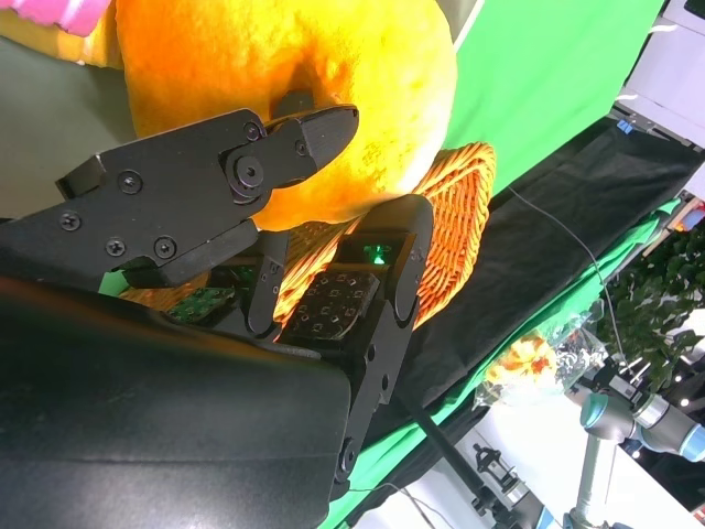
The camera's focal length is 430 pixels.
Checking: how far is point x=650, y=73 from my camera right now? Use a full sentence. Relative to the camera, point x=650, y=73 sits at a depth of 2.17 meters.
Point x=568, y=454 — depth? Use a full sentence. Looking through the camera, point x=568, y=454 is about 1.59 meters away.
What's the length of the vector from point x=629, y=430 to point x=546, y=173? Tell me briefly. Straight-line distance, point x=629, y=430 to point x=546, y=173: 0.82 meters.
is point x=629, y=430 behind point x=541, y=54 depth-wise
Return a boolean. true
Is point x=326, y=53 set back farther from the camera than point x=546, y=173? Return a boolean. false
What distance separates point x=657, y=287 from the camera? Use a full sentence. The estimated depth of point x=657, y=287 from the camera is 3.64 meters.
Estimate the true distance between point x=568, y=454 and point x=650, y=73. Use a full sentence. The 3D distance between point x=568, y=454 and point x=650, y=73 comes to 1.92 meters.
